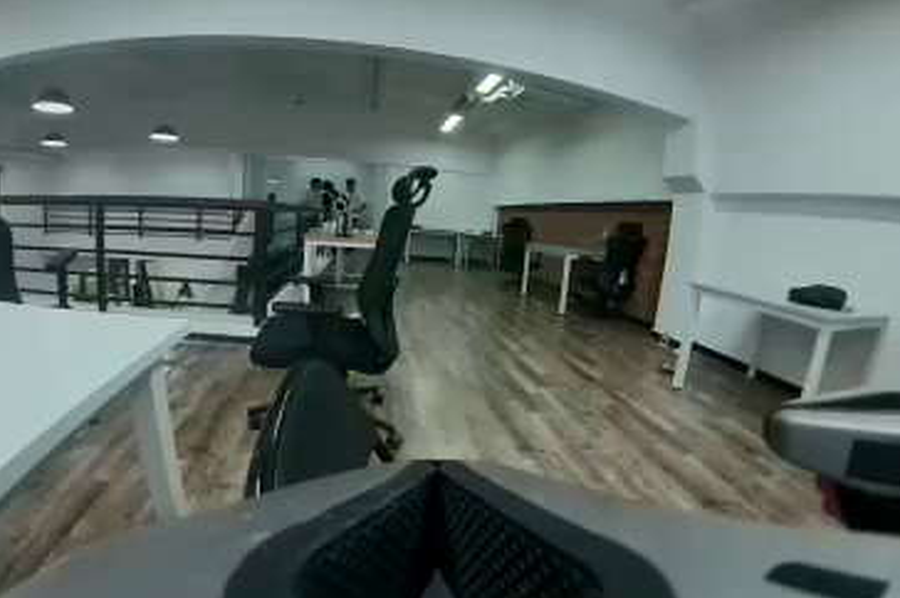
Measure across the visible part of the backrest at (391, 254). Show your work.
Physical size ≈ 68.7 cm
Edge pixels: (373, 338), (409, 174)
Size in the image = sqrt((409 - 373)^2 + (338 - 174)^2) = 168 px
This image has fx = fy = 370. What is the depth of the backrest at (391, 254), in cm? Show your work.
Depth = focal length * physical size / size in the image = 370 * 68.7 / 168 = 151.3 cm
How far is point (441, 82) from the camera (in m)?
5.34
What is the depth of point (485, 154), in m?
5.69
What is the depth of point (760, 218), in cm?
254.3
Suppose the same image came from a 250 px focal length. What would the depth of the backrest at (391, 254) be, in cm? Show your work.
Depth = focal length * physical size / size in the image = 250 * 68.7 / 168 = 102.2 cm
